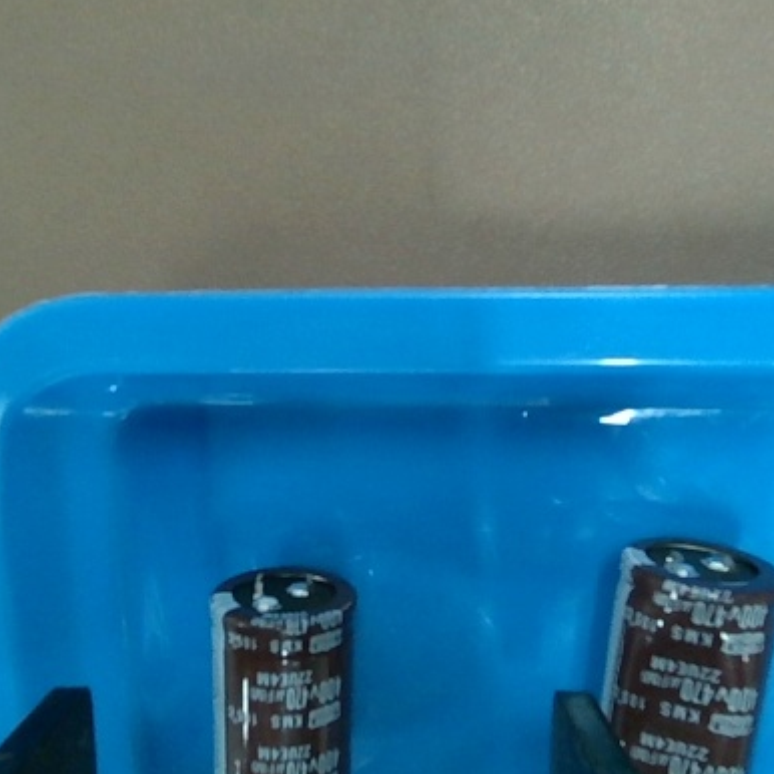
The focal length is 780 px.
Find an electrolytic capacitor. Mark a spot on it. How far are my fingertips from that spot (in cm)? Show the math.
Where the fingertips would meet: at (322, 735), depth ≈ 16.4 cm
Electrolytic capacitor: at (283, 696), depth ≈ 15.0 cm
Ahead = object depth - fingertip depth = 15.0 - 16.4 = -1.4 cm
Right of the fingertips ≈ -0.7 cm
Down from the fingertips ≈ -1.3 cm
Distance = √(ahead² + right² + down²) = √((-1.4)² + (-0.7)² + (-1.3)²) = 2.0 cm
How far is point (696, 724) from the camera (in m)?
0.142
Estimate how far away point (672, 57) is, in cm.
14.8
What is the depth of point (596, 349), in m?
0.129
